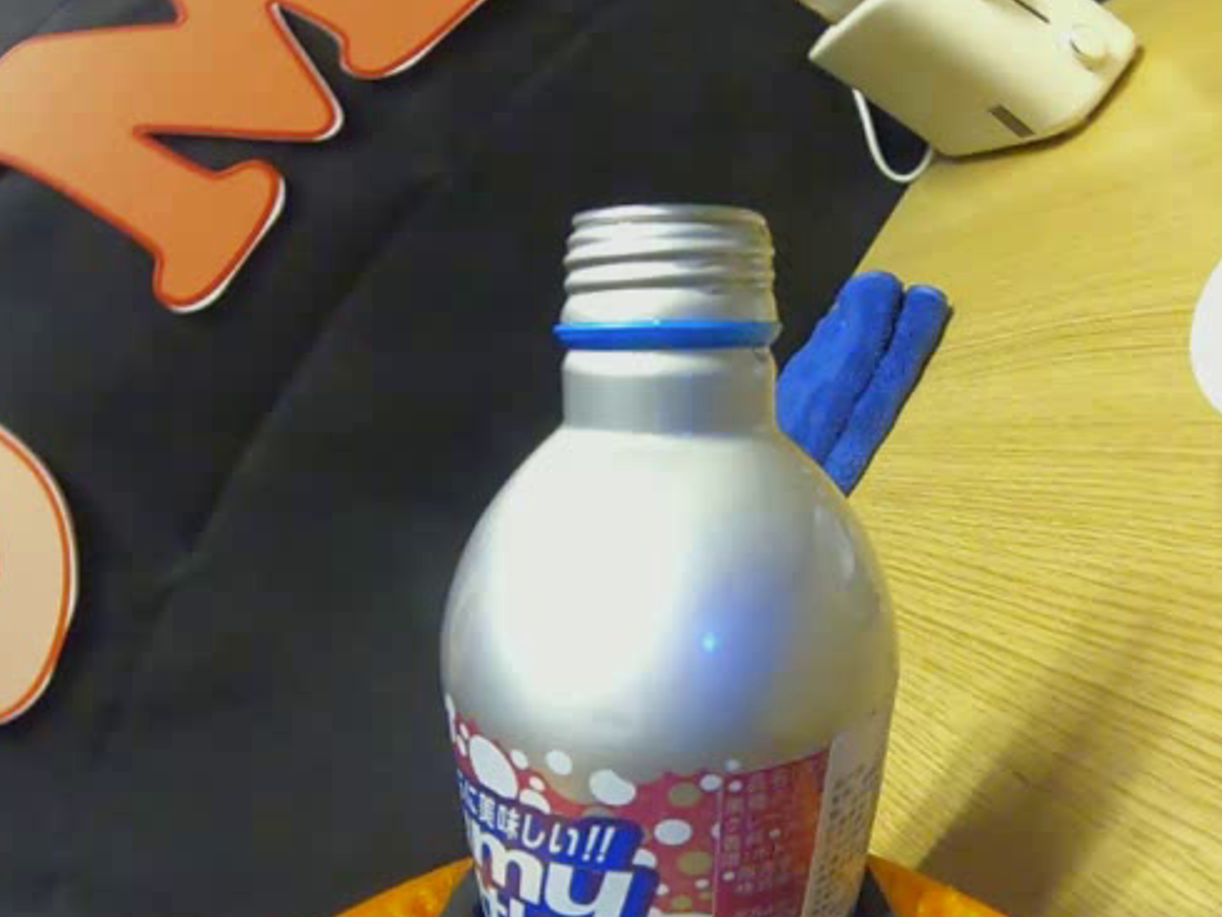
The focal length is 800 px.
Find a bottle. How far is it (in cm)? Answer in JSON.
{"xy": [668, 623], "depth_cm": 8.2}
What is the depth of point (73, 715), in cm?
40.0
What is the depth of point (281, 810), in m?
0.454
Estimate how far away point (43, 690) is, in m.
0.394
